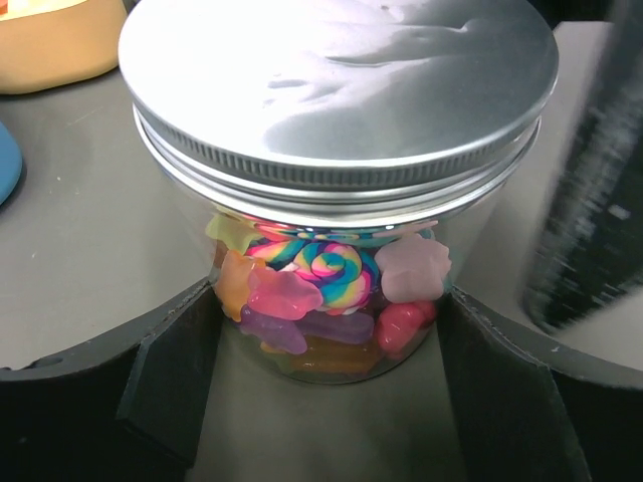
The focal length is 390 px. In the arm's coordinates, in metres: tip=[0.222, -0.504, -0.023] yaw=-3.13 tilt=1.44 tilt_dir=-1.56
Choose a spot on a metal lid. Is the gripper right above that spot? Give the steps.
Metal lid: pixel (315, 100)
Going straight down, the gripper lands at: (329, 292)
Error right in the image ≈ 0.000 m
Error up in the image ≈ -0.008 m, ignoring height (the point only appears above the landing spot because of the viewpoint)
Image right, in the arm's axes = (cos(yaw), sin(yaw)) = (cos(-3.13), sin(-3.13)) = (-1.000, -0.012)
Image up, in the arm's axes = (-sin(yaw), cos(yaw)) = (0.012, -1.000)
Move = error right × image right + error up × image up = 0.000 × (-1.000, -0.012) + (-0.008) × (0.012, -1.000) = (0.000, 0.008) m
Goal = tip + move = (0.222, -0.504) + (0.000, 0.008) = (0.222, -0.496) m
Distance to move = √(0.000² + 0.008²) = 0.008 m
Lined up (within 0.02 m)? 0.008 < 0.02, so yes
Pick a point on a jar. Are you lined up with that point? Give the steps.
Jar: pixel (338, 141)
Going straight down, the gripper lands at: (329, 292)
Error right in the image ≈ 0.003 m
Error up in the image ≈ -0.017 m, ignoring height (the point only appears above the landing spot because of the viewpoint)
Image right, in the arm's axes = (cos(yaw), sin(yaw)) = (cos(-3.13), sin(-3.13)) = (-1.000, -0.012)
Image up, in the arm's axes = (-sin(yaw), cos(yaw)) = (0.012, -1.000)
Move = error right × image right + error up × image up = 0.003 × (-1.000, -0.012) + (-0.017) × (0.012, -1.000) = (-0.003, 0.017) m
Goal = tip + move = (0.222, -0.504) + (-0.003, 0.017) = (0.219, -0.487) m
Distance to move = √((-0.003)² + 0.017²) = 0.017 m
Lined up (within 0.02 m)? 0.017 < 0.02, so yes
